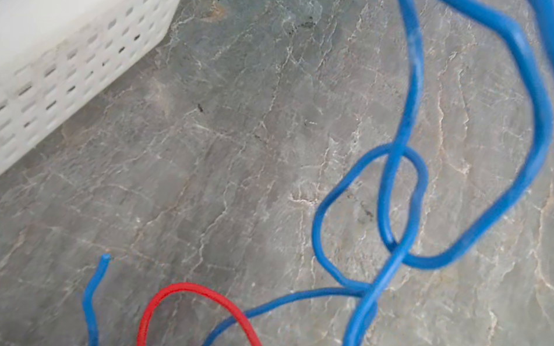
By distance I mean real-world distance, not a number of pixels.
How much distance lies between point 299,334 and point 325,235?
0.165ft

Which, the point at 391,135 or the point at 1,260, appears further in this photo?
the point at 391,135

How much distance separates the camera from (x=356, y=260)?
21.1cm

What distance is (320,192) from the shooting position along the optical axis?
8.84 inches

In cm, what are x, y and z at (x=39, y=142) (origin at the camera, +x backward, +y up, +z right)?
(-19.1, 1.3, -10.7)

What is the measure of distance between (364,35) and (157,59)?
15.2 centimetres

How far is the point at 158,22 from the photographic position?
8.24 inches

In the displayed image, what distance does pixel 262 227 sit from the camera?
0.208 metres

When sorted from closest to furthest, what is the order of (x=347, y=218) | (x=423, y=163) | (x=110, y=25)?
1. (x=110, y=25)
2. (x=347, y=218)
3. (x=423, y=163)

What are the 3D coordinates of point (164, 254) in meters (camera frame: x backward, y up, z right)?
(-0.191, -0.036, -0.052)

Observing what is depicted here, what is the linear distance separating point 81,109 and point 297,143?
11.7 centimetres

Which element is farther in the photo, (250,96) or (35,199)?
(250,96)

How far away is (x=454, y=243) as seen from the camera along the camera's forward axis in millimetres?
222

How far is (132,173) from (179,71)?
0.068 m

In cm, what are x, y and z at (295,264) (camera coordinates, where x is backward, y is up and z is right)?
(-20.3, -4.4, 1.0)

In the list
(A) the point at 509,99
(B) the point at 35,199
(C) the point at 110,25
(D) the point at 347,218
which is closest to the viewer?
(C) the point at 110,25

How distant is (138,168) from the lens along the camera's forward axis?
0.208 meters

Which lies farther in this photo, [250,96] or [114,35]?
[250,96]

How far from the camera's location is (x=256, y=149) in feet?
0.748

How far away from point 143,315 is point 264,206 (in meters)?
0.075

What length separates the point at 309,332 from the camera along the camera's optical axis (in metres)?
0.189

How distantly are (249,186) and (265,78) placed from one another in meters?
0.074

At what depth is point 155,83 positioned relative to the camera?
0.233 m
